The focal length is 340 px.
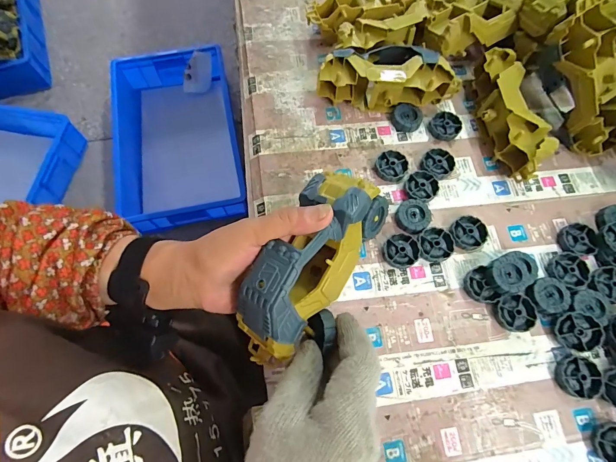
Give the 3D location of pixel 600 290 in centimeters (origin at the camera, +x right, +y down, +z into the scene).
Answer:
(31.1, 6.3, 36.0)

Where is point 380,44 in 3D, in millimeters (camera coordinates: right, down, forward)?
(93, -242, 437)

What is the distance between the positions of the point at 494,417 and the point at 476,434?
2.4 cm

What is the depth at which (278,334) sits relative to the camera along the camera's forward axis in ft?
0.815

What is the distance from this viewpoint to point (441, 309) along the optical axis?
360 millimetres

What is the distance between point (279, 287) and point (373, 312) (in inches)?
6.00

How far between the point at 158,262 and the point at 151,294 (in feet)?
0.095

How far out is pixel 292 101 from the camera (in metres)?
0.455

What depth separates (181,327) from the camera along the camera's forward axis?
38.8cm

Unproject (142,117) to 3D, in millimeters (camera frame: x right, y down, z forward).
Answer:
(-633, -432, 1288)

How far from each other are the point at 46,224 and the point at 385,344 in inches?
13.05

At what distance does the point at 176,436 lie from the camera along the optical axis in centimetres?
26.1

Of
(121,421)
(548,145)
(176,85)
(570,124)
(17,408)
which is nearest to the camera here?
(17,408)

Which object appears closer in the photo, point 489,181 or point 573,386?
point 573,386

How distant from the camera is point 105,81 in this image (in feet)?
4.543

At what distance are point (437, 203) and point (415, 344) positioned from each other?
167mm

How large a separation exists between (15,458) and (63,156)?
128.0 centimetres

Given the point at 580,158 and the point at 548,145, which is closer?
the point at 548,145

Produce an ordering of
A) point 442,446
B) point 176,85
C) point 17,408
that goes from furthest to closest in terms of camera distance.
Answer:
point 176,85, point 442,446, point 17,408

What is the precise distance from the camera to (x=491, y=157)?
428mm

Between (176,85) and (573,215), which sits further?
(176,85)

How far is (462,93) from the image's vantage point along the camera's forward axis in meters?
0.463

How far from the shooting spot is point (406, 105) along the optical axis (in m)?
0.444
